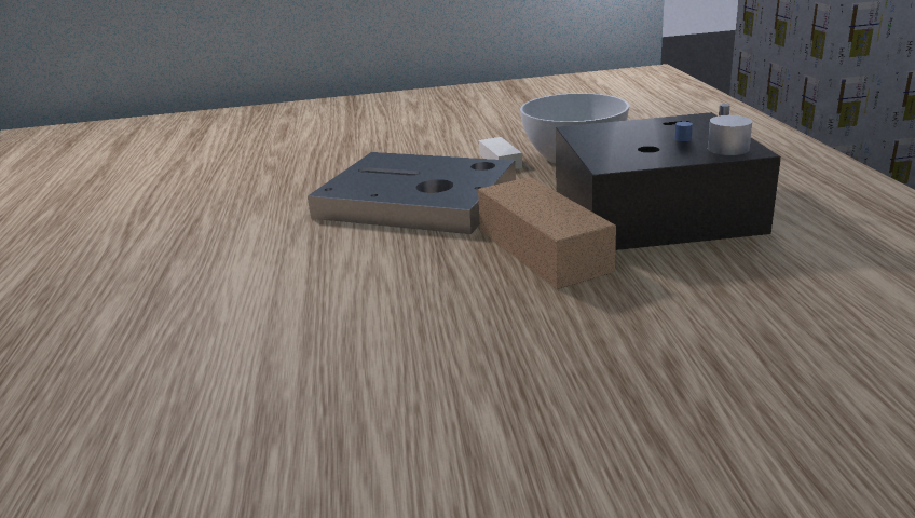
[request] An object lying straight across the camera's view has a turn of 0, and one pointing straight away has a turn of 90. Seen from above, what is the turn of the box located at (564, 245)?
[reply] 65 deg
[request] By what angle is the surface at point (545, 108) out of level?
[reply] 79 deg
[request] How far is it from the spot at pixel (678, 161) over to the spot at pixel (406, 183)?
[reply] 9.7 inches
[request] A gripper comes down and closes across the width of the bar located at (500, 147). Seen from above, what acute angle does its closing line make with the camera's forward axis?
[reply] 73 deg
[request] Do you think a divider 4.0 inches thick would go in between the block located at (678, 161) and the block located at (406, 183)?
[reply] nope
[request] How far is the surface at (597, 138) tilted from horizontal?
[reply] 0 deg
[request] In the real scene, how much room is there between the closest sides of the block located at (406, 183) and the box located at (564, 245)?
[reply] 0.2 inches
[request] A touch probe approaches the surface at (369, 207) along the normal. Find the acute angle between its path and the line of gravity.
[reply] 89 deg
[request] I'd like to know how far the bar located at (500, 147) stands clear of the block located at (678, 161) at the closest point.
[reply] 3.3 inches
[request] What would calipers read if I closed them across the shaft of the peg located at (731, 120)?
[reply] 1.2 inches
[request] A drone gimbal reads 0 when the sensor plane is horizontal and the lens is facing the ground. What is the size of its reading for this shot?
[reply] 64 deg
